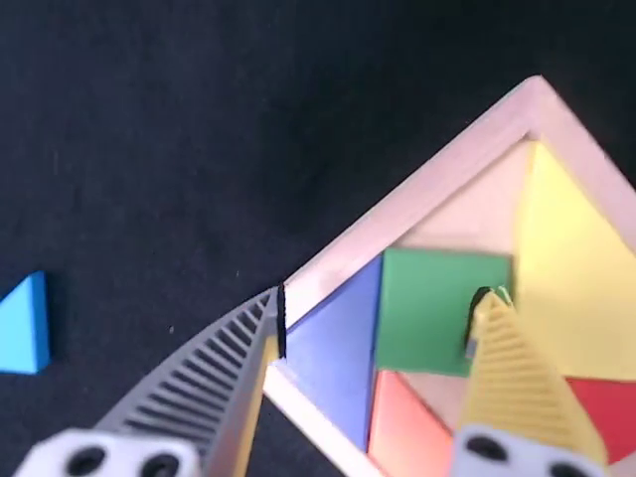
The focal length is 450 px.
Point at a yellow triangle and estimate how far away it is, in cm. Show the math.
Position in the image: (576, 258)
Edges: (574, 182), (574, 377)
Span in pixels = 377 - 182 = 195 px
Actual span ≈ 5.8 cm
Distance from the camera = focal length × actual span / span in pixels = 450 × 5.8 / 195 = 13.4 cm
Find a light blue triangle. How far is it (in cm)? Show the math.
Position in the image: (25, 322)
Edges: (25, 278), (25, 374)
Span in pixels = 374 - 278 = 96 px
Actual span ≈ 3.3 cm
Distance from the camera = focal length × actual span / span in pixels = 450 × 3.3 / 96 = 15.5 cm
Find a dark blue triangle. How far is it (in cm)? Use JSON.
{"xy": [333, 343], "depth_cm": 13.9}
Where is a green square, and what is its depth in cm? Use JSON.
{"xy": [427, 309], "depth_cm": 13.3}
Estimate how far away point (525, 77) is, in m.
0.120
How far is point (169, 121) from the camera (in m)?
0.135
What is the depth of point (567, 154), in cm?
12.1
